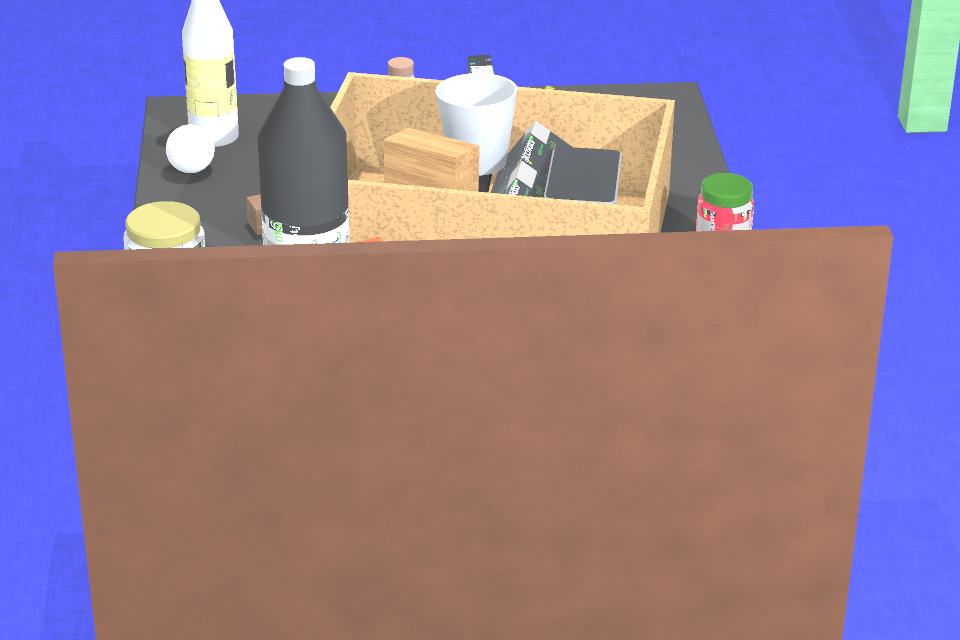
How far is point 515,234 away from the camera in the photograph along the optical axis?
7.555 feet

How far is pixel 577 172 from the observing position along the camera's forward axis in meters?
2.381

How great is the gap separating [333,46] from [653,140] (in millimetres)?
2184

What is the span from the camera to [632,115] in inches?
97.89

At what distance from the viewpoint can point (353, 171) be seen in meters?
2.571

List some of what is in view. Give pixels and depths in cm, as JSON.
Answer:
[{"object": "ball", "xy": [190, 148], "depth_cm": 253.4}, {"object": "phone", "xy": [584, 175], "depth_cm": 237.3}]

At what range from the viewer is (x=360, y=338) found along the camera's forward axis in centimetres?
189.9

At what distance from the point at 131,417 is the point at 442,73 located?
263.9 centimetres

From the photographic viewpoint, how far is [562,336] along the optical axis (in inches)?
75.36

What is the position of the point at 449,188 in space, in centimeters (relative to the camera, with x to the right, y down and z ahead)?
(-3.3, -14.4, 237.9)

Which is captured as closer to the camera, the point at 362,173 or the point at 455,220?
the point at 455,220

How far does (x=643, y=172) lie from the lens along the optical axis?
252.3cm

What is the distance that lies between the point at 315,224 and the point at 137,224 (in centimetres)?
22.0

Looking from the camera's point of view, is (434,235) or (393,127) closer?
(434,235)

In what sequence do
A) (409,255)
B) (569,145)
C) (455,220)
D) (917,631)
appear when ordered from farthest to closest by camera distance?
(917,631) → (569,145) → (455,220) → (409,255)

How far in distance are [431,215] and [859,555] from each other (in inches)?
44.85

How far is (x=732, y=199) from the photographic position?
7.634 ft

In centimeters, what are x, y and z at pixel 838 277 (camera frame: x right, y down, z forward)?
(31.3, -3.7, 190.3)
